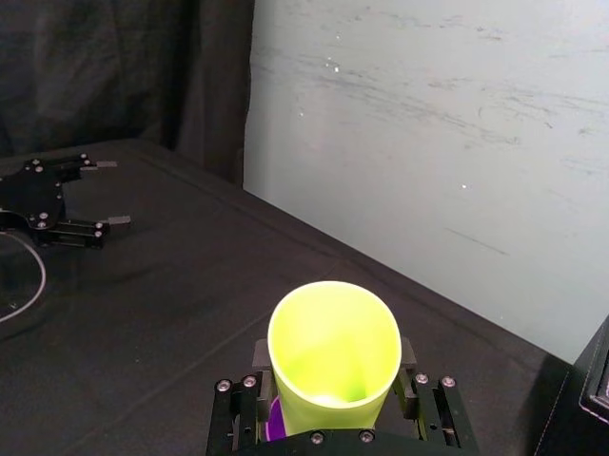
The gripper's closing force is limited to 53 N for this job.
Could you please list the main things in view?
Cups, two robot grippers, dark cloth, pale panel, black case-like object
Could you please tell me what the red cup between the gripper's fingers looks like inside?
The cup is yellow-green, not red; its inside looks bright and empty.
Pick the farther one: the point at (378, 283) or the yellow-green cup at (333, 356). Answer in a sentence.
Between the point at (378, 283) and the yellow-green cup at (333, 356), the greater distance from the camera belongs to the point at (378, 283).
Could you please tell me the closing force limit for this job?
53 N
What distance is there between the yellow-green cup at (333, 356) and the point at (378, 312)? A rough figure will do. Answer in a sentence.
Measured in 3D, the distance from the yellow-green cup at (333, 356) to the point at (378, 312) is 4 centimetres.
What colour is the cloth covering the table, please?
Black
